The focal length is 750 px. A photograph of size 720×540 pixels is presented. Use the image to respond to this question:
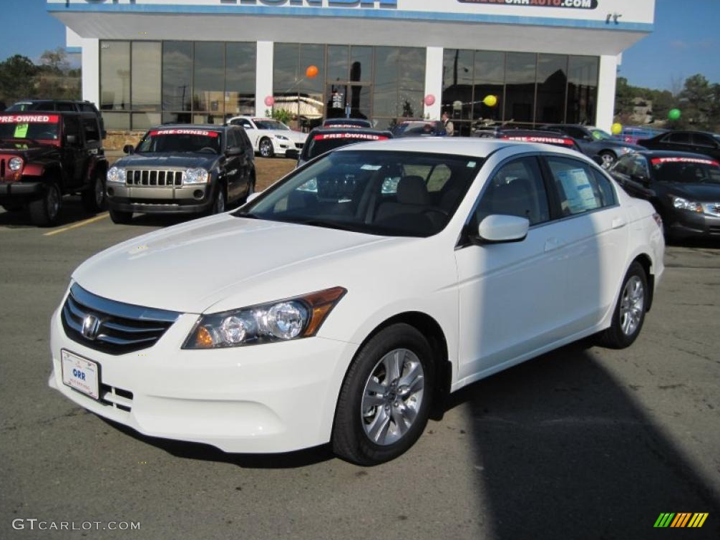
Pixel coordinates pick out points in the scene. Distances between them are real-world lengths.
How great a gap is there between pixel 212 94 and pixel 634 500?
30781 mm

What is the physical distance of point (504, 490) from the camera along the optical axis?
3.67 meters

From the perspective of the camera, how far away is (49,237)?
1153 centimetres

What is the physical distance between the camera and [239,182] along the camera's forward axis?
1419 centimetres

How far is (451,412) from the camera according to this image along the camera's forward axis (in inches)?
183

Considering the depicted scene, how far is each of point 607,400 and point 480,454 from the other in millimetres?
1341

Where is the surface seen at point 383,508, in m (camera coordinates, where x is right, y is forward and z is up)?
(0.11, 3.45, -1.10)

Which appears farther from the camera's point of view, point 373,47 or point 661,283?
point 373,47

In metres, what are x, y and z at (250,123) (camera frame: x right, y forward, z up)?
(-3.99, 27.25, 5.35)

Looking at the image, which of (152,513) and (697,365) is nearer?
(152,513)

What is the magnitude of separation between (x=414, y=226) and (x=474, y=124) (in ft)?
94.6

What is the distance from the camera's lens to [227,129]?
14.2 metres

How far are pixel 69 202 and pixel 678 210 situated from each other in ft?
40.6

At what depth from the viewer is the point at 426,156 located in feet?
16.3

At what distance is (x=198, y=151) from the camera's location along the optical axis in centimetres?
1330

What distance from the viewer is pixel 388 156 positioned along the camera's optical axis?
16.8ft

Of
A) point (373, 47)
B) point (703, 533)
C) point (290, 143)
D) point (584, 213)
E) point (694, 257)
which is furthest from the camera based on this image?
point (373, 47)

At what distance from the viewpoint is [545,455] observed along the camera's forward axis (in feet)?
13.4

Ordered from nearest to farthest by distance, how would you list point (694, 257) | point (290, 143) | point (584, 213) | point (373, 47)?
1. point (584, 213)
2. point (694, 257)
3. point (290, 143)
4. point (373, 47)

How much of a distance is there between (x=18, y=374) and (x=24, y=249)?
5815 mm

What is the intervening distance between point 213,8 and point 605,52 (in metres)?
16.5

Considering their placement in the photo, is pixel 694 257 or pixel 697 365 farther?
pixel 694 257

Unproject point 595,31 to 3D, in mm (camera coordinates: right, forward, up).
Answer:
(9636, 30469, 9724)
